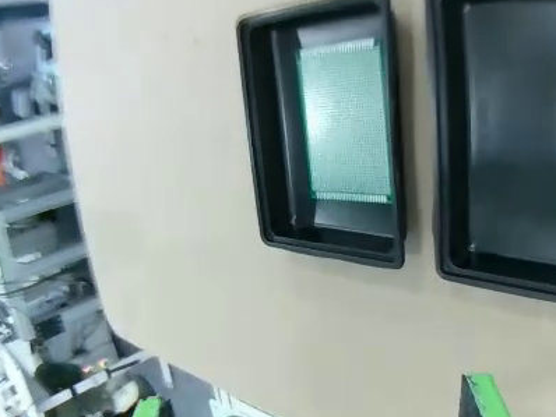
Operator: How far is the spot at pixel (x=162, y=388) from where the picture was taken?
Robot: Approx. 2642 millimetres.
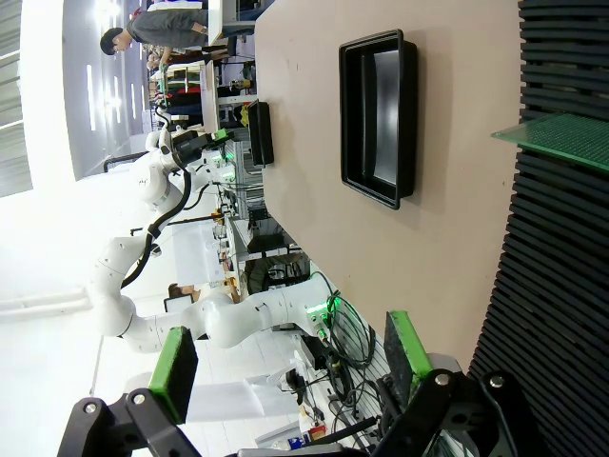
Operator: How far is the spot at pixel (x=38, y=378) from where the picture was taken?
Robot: Approx. 2713 millimetres.
